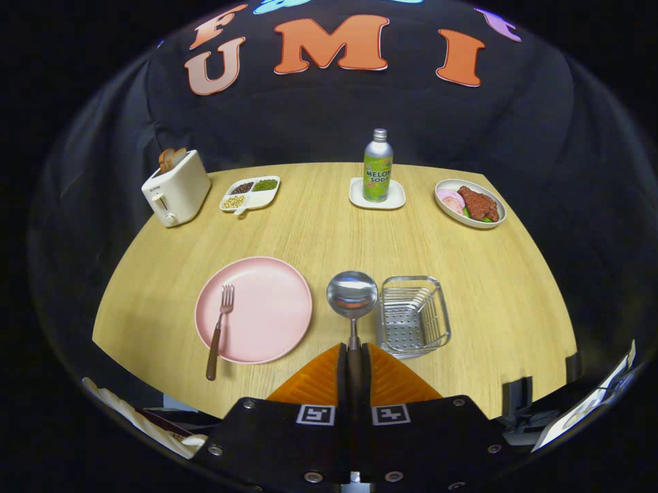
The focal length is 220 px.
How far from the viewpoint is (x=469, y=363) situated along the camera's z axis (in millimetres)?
231

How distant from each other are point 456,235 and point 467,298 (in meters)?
0.170

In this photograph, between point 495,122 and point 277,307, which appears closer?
point 277,307

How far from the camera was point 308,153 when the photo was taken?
75.7cm

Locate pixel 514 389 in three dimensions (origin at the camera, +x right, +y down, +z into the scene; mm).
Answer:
(254, 232, 164)

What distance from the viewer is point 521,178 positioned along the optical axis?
2.040 ft

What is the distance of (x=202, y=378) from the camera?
243 mm

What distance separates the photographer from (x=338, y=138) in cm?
69.4

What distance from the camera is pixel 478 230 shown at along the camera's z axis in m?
0.425

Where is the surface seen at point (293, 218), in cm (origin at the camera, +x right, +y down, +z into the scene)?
(-8.0, -7.4, 49.9)

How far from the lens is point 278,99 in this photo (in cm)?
59.0

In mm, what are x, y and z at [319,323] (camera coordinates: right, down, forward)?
(-17, 130, 314)

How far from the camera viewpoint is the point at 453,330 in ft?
0.904

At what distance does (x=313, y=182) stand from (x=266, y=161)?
0.342 meters

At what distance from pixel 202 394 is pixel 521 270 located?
2.083 ft

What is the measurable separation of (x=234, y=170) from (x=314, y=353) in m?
0.743

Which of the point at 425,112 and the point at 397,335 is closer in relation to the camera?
the point at 397,335

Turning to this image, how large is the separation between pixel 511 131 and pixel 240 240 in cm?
94.9

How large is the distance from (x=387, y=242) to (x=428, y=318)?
0.634 feet

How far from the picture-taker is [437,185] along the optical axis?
0.504 meters

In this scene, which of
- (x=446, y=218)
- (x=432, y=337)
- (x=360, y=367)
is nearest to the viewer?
(x=360, y=367)

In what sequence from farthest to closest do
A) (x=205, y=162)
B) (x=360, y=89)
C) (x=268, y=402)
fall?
1. (x=205, y=162)
2. (x=360, y=89)
3. (x=268, y=402)

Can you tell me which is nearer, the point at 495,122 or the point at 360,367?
the point at 360,367
